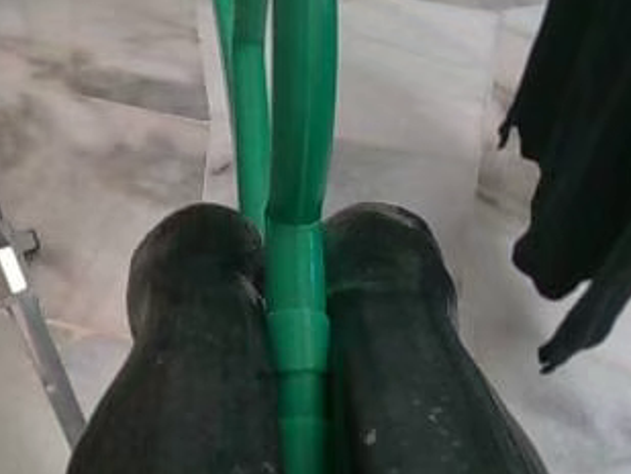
Prompt: Which is closer to the camera if you compare the spot at pixel (497, 197) and the spot at pixel (327, 272)? Answer in a sentence.
Response: It's the spot at pixel (327, 272).

Prompt: Tell me the distance from the camera to the spot at pixel (472, 37). [cm] Roughly is fine. Tell me briefly.
Response: Around 122 cm.

Prompt: The spot at pixel (513, 209) — depth, in cm? Roughly is fine. Tell me briefly.
Response: 103 cm, roughly.

Prompt: Estimate depth: the spot at pixel (182, 37). [cm] Roughly is fine. Tell me briefly.
Response: About 119 cm from the camera.

Prompt: How far do you reckon the spot at pixel (182, 37) is from the spot at pixel (103, 72), in cm? Roughly is fine. Tell me briefly.
Response: About 13 cm, straight-line.

Prompt: please estimate depth for the spot at pixel (103, 72)
[cm] Roughly is fine. Tell me briefly.
Response: About 114 cm from the camera.

